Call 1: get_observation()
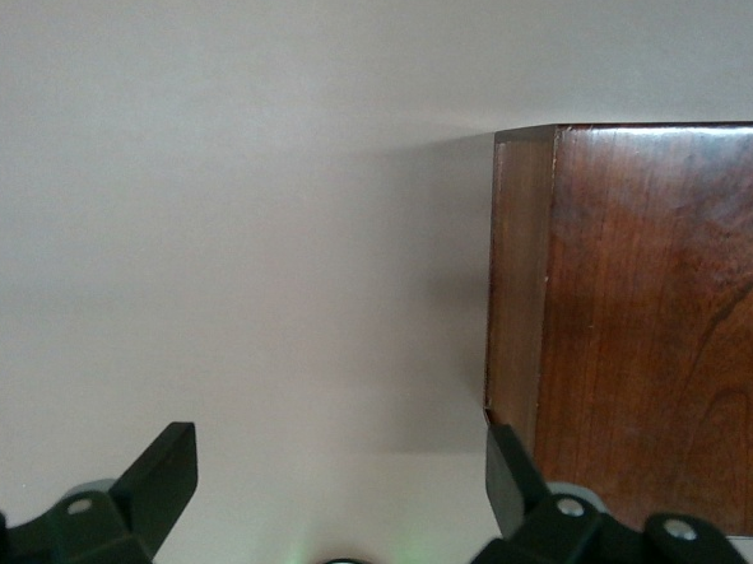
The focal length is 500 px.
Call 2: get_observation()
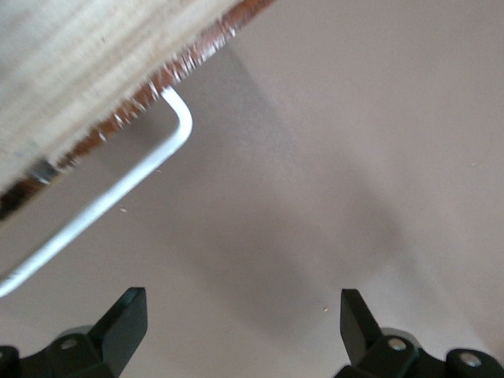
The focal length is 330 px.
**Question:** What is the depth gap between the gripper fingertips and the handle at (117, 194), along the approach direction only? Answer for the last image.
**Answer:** 17.7 centimetres

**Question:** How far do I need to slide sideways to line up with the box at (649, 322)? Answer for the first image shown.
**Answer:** Right 22.4 centimetres

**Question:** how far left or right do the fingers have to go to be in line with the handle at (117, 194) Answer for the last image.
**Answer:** Left 14.1 centimetres

